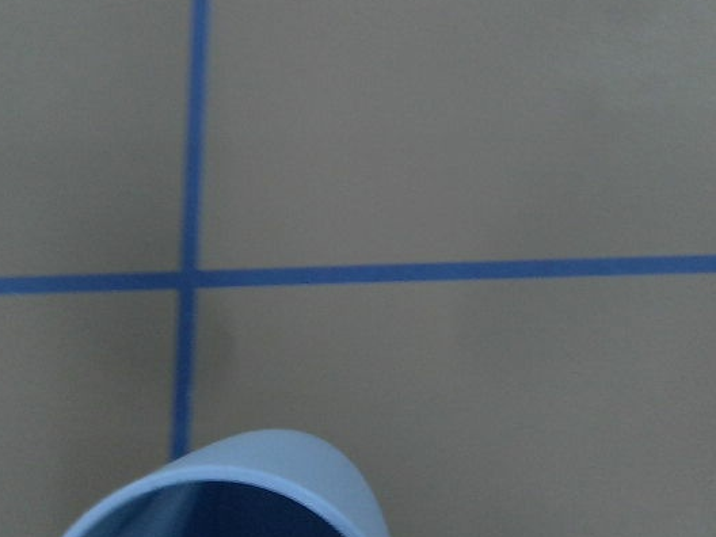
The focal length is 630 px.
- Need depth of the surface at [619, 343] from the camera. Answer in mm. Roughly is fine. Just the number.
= 340
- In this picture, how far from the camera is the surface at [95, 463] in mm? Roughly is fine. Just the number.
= 333
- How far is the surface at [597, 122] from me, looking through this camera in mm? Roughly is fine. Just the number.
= 351
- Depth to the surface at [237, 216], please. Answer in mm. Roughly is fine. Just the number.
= 346
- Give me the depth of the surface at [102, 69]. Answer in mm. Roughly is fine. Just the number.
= 354
